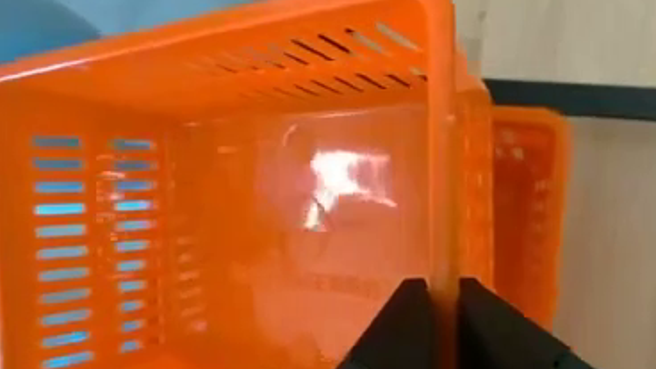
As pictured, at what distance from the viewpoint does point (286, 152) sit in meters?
0.20

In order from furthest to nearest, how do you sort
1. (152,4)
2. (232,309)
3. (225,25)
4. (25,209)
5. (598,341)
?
(152,4)
(598,341)
(232,309)
(25,209)
(225,25)

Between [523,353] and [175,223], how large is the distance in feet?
0.57

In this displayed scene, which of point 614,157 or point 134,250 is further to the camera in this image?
point 614,157

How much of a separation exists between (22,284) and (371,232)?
0.11 meters

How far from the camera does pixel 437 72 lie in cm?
9.8

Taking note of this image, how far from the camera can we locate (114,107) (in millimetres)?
205

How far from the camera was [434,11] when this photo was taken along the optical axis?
0.332 feet

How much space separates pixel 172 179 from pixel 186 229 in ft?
0.07

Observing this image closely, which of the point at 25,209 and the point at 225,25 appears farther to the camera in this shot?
the point at 25,209

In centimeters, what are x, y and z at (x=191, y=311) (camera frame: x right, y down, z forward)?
(-5.0, 4.7, 22.0)

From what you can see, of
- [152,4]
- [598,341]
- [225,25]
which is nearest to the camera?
[225,25]

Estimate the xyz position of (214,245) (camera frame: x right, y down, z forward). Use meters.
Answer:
(-0.041, 0.022, 0.217)

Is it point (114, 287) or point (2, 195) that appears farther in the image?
point (114, 287)

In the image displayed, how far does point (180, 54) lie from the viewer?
15.0 cm

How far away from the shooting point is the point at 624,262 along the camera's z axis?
326mm

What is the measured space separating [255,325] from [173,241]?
0.149ft

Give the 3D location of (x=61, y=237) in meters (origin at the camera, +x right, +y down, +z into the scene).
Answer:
(-0.085, 0.017, 0.194)

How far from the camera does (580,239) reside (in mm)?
338

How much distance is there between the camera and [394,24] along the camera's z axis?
12.0cm

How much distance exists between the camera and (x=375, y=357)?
72mm

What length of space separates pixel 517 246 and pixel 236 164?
0.10 meters
